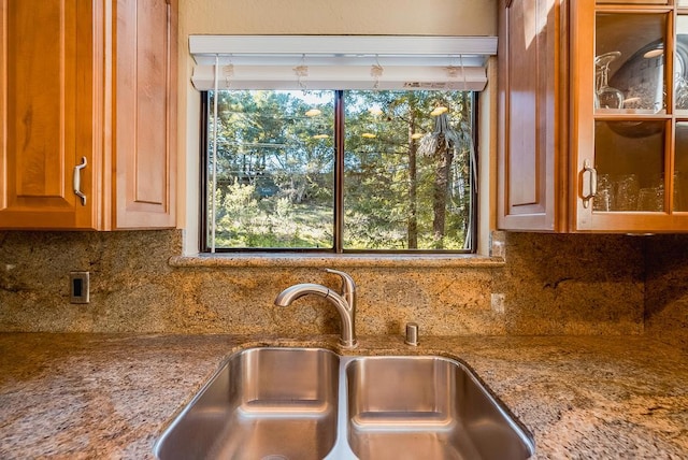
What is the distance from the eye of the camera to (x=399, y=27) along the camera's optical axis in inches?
46.6

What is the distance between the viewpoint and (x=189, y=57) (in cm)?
119

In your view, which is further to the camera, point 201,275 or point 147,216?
point 201,275

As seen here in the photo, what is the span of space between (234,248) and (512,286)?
1081 mm

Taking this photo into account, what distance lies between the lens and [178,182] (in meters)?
1.18

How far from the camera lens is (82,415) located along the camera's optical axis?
25.3 inches

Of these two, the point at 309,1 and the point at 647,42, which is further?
the point at 309,1

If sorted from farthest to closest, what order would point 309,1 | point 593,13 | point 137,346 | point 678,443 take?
point 309,1, point 137,346, point 593,13, point 678,443

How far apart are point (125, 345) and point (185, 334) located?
18 cm

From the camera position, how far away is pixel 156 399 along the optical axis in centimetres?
71

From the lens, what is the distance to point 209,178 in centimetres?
131

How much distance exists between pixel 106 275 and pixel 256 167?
671 mm

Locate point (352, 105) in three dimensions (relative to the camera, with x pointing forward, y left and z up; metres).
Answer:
(1.33, -0.03, 0.52)

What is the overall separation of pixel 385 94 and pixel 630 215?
3.04ft

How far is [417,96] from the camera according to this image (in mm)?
1322

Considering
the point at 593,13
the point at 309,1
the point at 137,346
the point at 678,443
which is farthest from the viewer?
the point at 309,1

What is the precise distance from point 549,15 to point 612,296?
954 millimetres

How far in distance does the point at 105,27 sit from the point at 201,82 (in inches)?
16.2

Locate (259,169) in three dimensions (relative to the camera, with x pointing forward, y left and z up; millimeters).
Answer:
(1327, 353, 254)

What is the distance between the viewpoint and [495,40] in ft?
3.78

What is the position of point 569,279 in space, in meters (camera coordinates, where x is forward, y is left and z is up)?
(1.14, -0.81, -0.18)

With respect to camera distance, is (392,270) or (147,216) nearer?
(147,216)

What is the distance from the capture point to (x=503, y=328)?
44.8 inches
